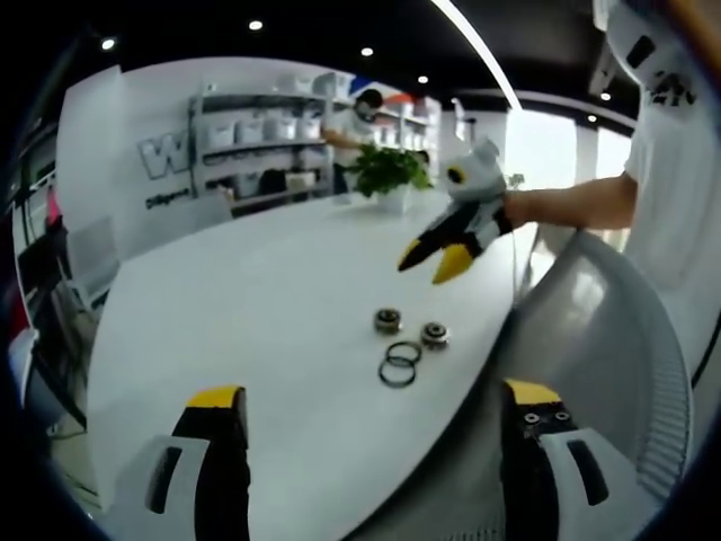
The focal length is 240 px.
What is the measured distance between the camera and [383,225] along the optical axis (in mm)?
826

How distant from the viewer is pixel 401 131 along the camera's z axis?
328.5 centimetres

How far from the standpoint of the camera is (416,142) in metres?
3.87

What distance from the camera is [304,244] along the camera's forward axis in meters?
0.68

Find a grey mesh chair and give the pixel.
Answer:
(608, 339)

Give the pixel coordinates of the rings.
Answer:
[397, 363]

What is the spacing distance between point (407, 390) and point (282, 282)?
0.34 m

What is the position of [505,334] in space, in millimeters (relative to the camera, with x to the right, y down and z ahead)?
(218, 91, 332)

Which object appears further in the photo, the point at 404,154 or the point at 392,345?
the point at 404,154

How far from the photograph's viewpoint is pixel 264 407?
218mm

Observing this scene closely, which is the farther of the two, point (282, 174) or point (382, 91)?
point (382, 91)

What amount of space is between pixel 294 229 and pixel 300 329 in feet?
1.86

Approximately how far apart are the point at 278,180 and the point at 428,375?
2417 millimetres

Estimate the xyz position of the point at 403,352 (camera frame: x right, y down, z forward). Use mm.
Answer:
(46, 98, 301)

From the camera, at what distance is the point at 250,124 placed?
1.66m

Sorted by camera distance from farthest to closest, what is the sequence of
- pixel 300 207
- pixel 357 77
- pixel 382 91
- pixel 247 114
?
pixel 382 91
pixel 357 77
pixel 247 114
pixel 300 207

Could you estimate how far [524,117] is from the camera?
339.7cm

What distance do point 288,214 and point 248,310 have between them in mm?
774

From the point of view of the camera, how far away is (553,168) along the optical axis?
11.104 feet
